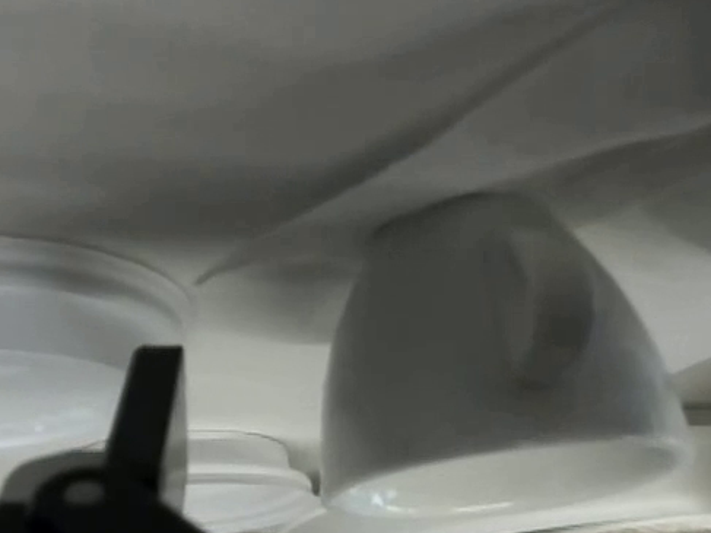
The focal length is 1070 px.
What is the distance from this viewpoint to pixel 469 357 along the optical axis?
6.51 inches

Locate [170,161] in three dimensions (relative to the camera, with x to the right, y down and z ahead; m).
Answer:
(-0.029, -0.016, 0.163)

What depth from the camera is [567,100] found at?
0.512 feet

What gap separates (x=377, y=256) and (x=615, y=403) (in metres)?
0.049

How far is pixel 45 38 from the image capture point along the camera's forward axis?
0.427ft

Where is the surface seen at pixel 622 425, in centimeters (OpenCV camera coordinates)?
(4.0, 2.4, 16.4)

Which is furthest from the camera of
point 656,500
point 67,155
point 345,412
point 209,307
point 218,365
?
point 656,500

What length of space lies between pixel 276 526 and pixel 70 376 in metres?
0.208

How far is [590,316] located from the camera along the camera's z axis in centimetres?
17.2

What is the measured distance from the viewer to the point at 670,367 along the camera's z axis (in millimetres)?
294

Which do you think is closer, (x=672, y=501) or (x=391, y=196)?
(x=391, y=196)

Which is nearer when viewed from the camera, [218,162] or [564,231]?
[218,162]

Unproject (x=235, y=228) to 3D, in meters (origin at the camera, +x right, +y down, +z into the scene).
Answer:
(-0.021, -0.007, 0.188)

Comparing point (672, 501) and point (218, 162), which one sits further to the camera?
point (672, 501)

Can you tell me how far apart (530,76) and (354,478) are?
0.228 ft

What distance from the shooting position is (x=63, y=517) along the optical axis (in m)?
0.108

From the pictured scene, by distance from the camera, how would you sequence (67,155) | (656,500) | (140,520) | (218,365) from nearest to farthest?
1. (140,520)
2. (67,155)
3. (218,365)
4. (656,500)

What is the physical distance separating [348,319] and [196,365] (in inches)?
3.21

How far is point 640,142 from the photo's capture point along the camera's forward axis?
0.562 feet

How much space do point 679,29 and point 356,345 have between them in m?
0.073

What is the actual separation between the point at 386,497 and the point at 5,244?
7.9cm

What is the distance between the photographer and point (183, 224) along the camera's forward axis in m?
0.184

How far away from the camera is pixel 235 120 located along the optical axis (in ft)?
0.502
